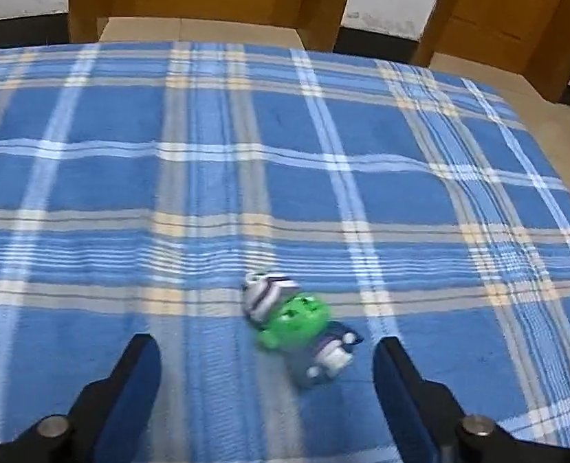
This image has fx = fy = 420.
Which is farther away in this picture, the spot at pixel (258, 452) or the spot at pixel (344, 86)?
The spot at pixel (344, 86) is farther.

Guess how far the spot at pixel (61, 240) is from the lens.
Its depth is about 15.9 cm.

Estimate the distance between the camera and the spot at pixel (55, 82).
Looks like 22.6 cm.

